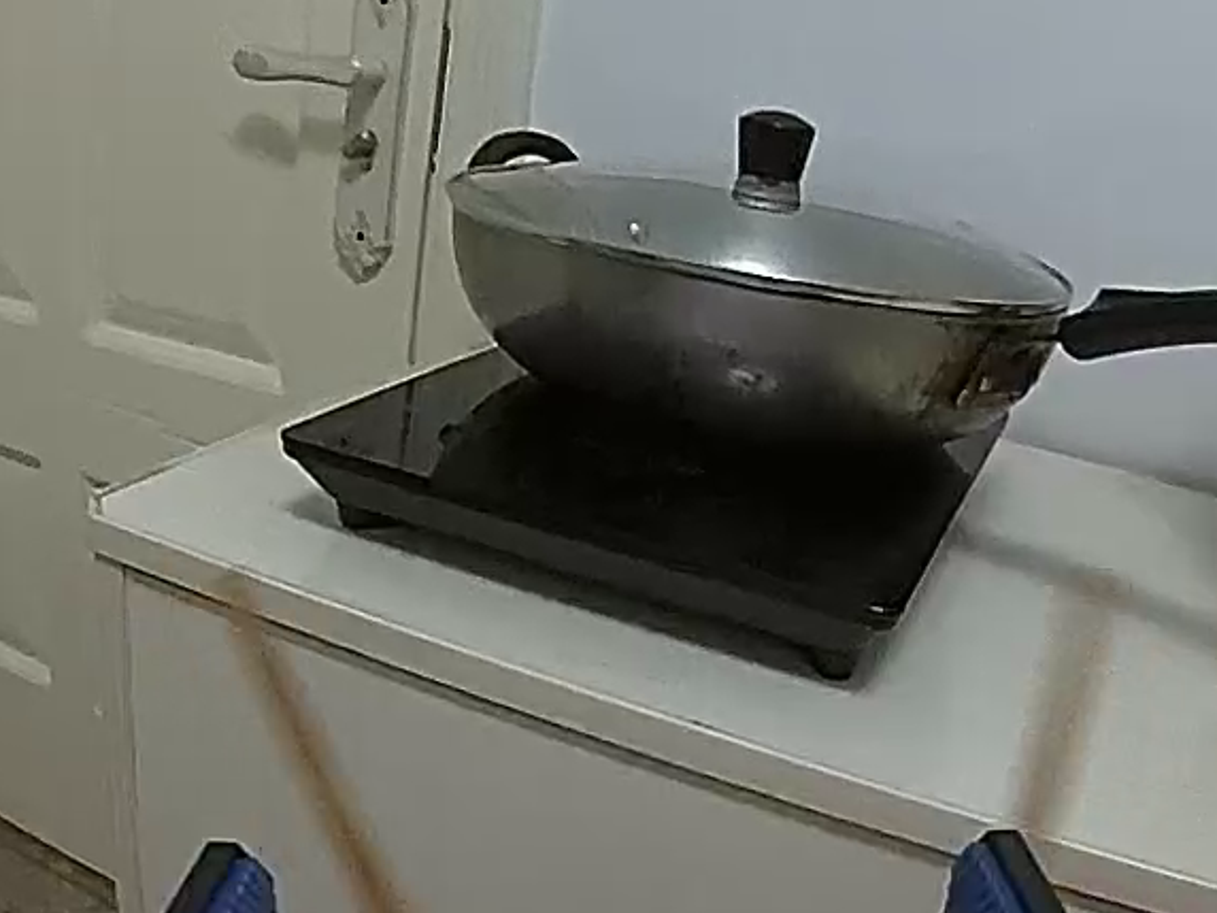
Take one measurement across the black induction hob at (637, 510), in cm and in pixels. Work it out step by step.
Actual span ≈ 24.4 cm
Edge pixels: (289, 454), (930, 558)
Span in pixels = sqrt((930 - 289)^2 + (558 - 454)^2) = 649 px
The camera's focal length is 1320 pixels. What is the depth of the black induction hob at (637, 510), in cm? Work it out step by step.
Distance from the camera = focal length * actual span / span in pixels = 1320 * 24.4 / 649 = 49.6 cm
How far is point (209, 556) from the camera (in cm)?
46.3
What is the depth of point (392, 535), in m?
0.501
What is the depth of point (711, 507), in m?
0.494
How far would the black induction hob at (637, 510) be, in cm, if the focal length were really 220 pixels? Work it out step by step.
Distance from the camera = focal length * actual span / span in pixels = 220 * 24.4 / 649 = 8.3 cm
